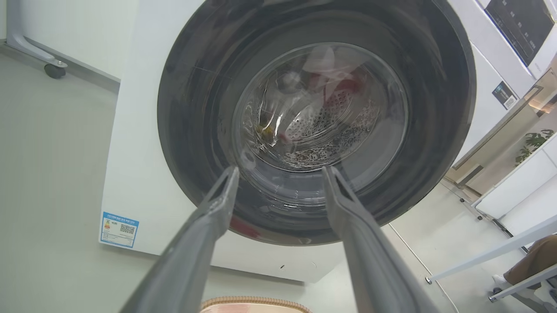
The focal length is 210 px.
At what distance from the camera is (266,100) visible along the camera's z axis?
1.057 ft

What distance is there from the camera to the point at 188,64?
23.4 centimetres

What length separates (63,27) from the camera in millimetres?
811

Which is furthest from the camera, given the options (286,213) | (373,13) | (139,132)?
(286,213)

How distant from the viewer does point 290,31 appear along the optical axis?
23.5cm

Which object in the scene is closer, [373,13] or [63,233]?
[373,13]

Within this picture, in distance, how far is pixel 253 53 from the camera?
246 millimetres

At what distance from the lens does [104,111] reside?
30.73 inches

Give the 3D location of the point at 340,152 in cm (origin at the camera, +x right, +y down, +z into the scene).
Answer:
(12.0, 0.1, 40.7)

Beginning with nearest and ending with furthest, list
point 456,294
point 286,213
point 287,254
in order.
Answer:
point 286,213
point 287,254
point 456,294

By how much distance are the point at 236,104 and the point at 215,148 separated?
0.074 meters

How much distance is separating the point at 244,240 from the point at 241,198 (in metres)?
0.150

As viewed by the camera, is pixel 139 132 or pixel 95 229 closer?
pixel 139 132

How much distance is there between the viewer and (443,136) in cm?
31.7

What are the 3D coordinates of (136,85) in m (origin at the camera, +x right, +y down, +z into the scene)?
(-0.173, -0.082, 0.258)

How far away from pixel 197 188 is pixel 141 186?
102mm

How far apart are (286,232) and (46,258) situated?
1.577ft

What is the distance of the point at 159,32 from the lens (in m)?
0.227

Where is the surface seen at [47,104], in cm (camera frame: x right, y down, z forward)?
(-76.8, -16.2, 67.6)

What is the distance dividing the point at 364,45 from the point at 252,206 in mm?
298

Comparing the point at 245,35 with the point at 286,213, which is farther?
the point at 286,213

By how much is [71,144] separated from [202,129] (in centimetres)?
60.4

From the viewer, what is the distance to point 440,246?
1303 mm
